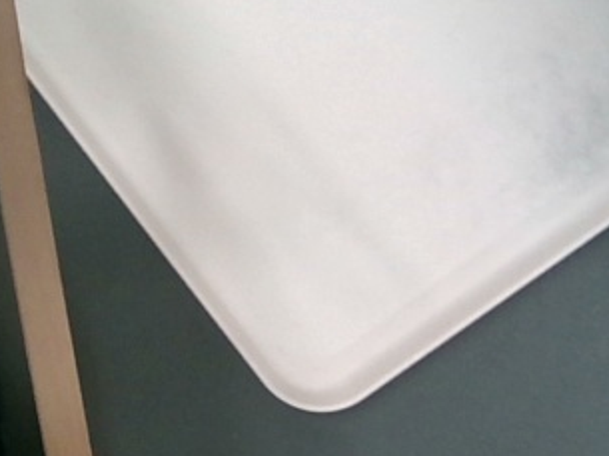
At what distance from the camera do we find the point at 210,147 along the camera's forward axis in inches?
14.91

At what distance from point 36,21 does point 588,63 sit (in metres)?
0.265

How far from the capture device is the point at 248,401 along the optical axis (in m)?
0.395

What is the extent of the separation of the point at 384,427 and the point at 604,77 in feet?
0.656

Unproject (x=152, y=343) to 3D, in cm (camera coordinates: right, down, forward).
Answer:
(-7.8, 5.9, 39.6)

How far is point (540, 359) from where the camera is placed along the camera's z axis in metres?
0.376

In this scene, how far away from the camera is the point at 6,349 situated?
0.122 meters

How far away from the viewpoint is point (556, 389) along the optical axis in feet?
1.236

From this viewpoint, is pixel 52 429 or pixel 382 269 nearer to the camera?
pixel 52 429

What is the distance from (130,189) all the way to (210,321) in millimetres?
77

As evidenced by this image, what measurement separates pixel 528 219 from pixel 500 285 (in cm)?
3.4

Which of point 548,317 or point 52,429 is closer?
point 52,429

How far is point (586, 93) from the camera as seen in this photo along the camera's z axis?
1.170 feet

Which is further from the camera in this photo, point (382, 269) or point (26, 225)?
point (382, 269)

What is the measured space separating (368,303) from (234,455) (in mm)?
108

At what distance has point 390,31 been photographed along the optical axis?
36.3cm

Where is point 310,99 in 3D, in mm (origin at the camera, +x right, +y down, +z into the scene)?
(3, -62, 371)

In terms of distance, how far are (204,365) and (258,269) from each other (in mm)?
58

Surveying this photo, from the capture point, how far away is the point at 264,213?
38.0 centimetres

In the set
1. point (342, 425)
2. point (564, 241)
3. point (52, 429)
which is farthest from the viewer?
point (342, 425)

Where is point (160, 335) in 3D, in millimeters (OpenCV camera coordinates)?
(-74, 55, 395)

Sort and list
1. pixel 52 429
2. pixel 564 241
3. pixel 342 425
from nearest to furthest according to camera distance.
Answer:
1. pixel 52 429
2. pixel 564 241
3. pixel 342 425

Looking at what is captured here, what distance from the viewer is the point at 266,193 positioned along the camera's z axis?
379mm
